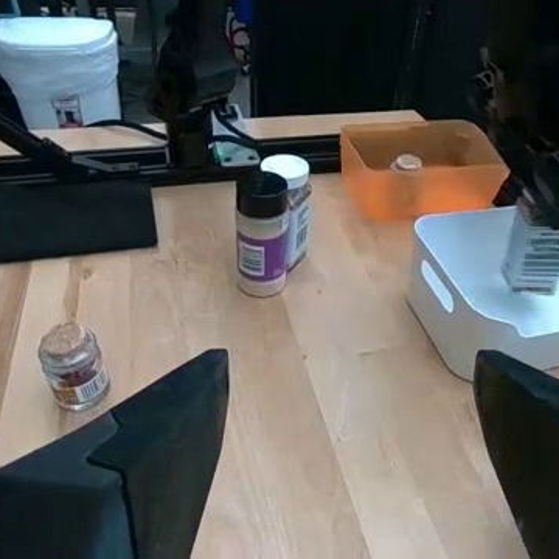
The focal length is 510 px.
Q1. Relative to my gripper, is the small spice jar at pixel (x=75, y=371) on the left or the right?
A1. left

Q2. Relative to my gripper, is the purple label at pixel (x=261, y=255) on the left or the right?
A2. left

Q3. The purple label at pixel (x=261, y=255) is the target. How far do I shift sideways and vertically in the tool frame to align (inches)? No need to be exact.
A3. left by 2in, down by 3in

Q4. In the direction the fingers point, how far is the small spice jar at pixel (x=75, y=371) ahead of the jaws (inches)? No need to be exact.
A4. 8in

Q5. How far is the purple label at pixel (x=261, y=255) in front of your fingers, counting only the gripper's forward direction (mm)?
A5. 334mm

